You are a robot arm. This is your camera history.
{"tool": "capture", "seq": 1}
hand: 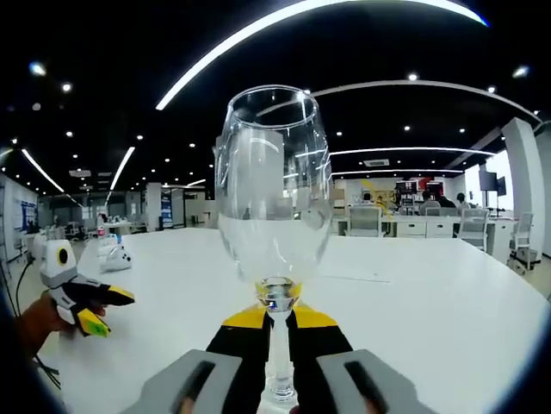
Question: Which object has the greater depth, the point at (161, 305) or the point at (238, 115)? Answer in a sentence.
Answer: As for the point at (161, 305) and the point at (238, 115), the farther away is the point at (161, 305).

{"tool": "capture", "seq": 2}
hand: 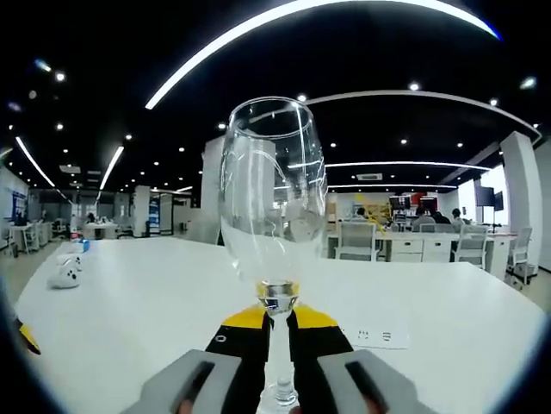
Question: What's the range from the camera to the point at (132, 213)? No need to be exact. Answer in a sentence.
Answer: Along the camera's viewing axis, the point at (132, 213) is 441 cm out.

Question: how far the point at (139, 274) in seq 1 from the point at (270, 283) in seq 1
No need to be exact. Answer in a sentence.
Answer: The actual distance between the point at (139, 274) in seq 1 and the point at (270, 283) in seq 1 is close to 54 cm.

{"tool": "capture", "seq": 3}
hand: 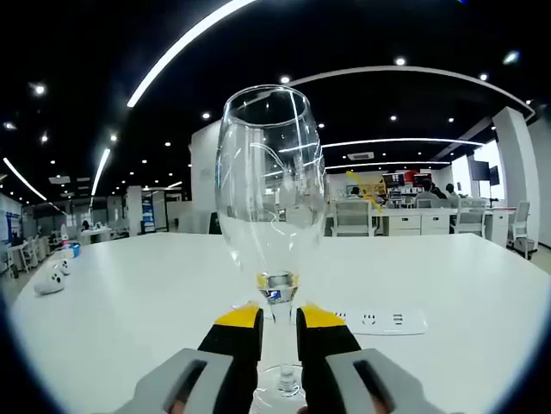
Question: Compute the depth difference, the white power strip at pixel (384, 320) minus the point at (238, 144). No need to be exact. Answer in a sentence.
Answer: How much farther the white power strip at pixel (384, 320) is than the point at (238, 144) from the camera: 11 cm.

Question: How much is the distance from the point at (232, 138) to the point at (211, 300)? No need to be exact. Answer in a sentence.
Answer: The distance from the point at (232, 138) to the point at (211, 300) is 30 cm.

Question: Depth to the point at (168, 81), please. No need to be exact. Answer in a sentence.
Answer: Relative to the camera, the point at (168, 81) sits at a depth of 166 cm.

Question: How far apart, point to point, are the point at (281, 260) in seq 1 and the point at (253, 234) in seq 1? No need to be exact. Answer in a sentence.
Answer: The point at (281, 260) in seq 1 and the point at (253, 234) in seq 1 are 2 cm apart.

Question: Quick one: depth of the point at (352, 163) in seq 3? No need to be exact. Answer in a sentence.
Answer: Measured from the camera, the point at (352, 163) in seq 3 is 450 cm away.

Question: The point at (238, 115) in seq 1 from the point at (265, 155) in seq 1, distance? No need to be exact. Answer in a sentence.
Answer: distance from the point at (238, 115) in seq 1 to the point at (265, 155) in seq 1 is roughly 3 cm

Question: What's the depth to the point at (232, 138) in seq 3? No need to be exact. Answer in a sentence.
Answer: The point at (232, 138) in seq 3 sits 7 cm from the camera.

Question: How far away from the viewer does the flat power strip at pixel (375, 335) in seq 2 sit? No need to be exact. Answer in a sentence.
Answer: The picture puts the flat power strip at pixel (375, 335) in seq 2 at a depth of 23 cm.

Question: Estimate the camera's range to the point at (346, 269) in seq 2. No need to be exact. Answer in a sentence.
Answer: The camera sees the point at (346, 269) in seq 2 at a depth of 65 cm.

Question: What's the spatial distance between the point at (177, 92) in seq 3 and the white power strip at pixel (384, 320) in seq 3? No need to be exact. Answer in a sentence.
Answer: The estimated distance from the white power strip at pixel (384, 320) in seq 3 to the point at (177, 92) in seq 3 is 319 cm.

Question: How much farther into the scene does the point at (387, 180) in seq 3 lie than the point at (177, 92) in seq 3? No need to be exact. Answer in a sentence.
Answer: With the point at (177, 92) in seq 3 set to zero depth, the point at (387, 180) in seq 3 sits at 186 cm.

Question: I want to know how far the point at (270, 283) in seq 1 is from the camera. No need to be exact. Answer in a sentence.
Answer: The camera is separated from the point at (270, 283) in seq 1 by 9 cm.

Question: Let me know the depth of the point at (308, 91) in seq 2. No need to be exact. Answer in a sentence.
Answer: The point at (308, 91) in seq 2 has a depth from the camera of 213 cm.

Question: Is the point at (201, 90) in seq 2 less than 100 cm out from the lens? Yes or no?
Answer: no

